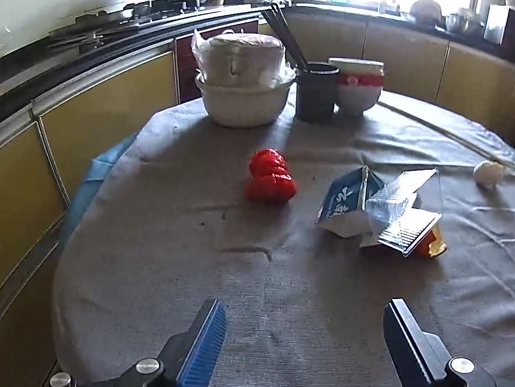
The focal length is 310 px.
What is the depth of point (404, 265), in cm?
32.1
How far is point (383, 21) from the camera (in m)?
1.278
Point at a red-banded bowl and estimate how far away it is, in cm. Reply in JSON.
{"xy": [357, 85], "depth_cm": 54.6}
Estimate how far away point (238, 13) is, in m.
0.908
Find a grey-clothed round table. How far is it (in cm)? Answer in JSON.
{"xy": [303, 283], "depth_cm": 29.5}
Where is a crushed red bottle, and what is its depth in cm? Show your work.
Location: (271, 176)
Endpoints: (249, 173), (293, 179)
Span in the image = √((293 - 249)² + (179 - 173)²) = 44 px
True span ≈ 5.6 cm
Distance = focal length · true span / span in the image = 310 · 5.6 / 44 = 39.5 cm
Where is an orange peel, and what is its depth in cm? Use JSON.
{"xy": [432, 245], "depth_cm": 32.6}
